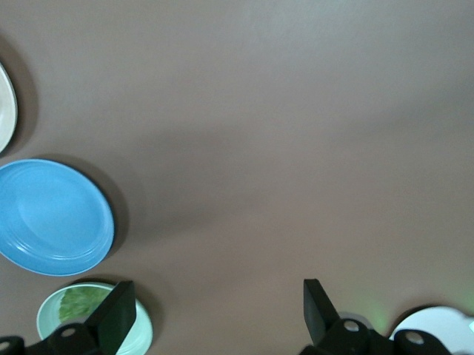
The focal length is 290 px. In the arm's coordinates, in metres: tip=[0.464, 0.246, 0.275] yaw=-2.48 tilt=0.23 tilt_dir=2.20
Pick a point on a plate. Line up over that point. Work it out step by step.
Plate: pixel (56, 220)
Going straight down, the gripper lands at: (230, 156)
Error right in the image ≈ -0.278 m
Error up in the image ≈ -0.098 m
Image right, in the arm's axes = (cos(yaw), sin(yaw)) = (cos(-2.48), sin(-2.48)) = (-0.789, -0.614)
Image up, in the arm's axes = (-sin(yaw), cos(yaw)) = (0.614, -0.789)
Move = error right · image right + error up · image up = -0.278 · (-0.789, -0.614) + (-0.098) · (0.614, -0.789) = (0.159, 0.248) m
Goal = tip + move = (0.464, 0.246) + (0.159, 0.248) = (0.623, 0.494) m
Length of the move = √(0.159² + 0.248²) = 0.295 m
Already lined up (within 0.02 m)? 0.295 ≥ 0.02, so no
